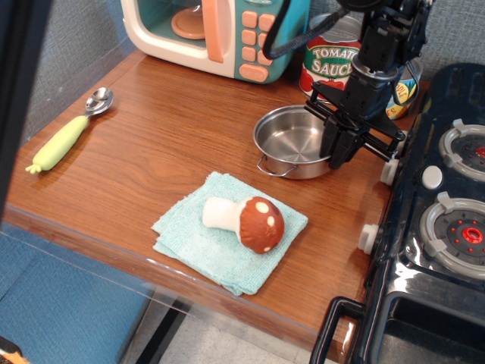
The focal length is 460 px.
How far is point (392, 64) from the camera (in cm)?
39.3
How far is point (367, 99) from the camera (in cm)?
40.8
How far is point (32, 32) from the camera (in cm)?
13.6
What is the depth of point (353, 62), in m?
0.40
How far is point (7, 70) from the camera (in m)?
0.14
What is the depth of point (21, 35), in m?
0.13
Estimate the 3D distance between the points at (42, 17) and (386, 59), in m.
0.31
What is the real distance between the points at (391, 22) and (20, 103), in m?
0.34
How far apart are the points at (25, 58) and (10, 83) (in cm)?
0.9
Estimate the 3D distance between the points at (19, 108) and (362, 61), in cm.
31.6
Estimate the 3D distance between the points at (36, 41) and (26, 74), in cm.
1.1
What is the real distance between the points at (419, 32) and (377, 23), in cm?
3.5
